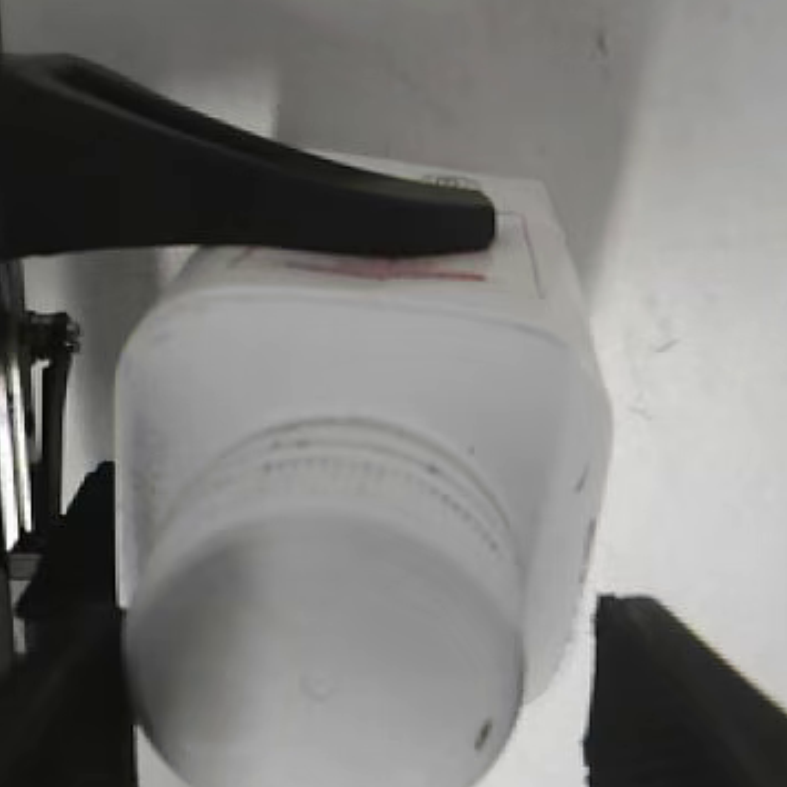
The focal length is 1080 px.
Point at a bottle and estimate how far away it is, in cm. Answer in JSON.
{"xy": [364, 440], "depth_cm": 11.0}
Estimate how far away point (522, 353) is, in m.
0.120
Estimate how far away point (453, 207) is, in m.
0.156
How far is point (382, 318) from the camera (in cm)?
12.1
